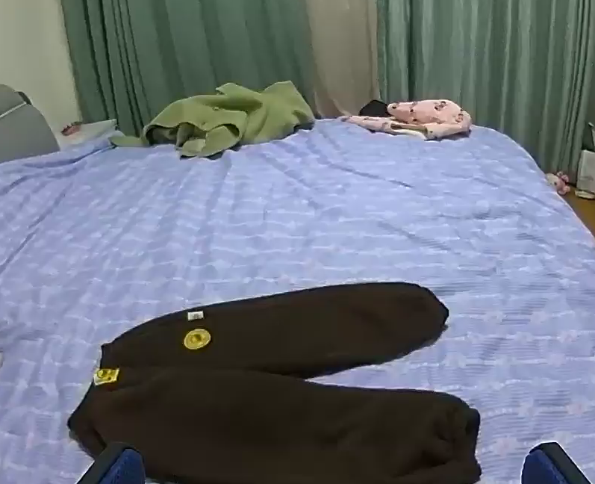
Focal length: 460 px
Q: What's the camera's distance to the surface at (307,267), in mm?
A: 839
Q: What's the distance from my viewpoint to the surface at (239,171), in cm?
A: 124.7
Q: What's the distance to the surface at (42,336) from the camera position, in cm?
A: 74.5
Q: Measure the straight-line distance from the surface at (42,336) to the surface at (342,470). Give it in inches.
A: 23.6
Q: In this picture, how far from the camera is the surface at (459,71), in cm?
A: 215.3
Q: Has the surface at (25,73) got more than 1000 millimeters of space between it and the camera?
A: Yes.
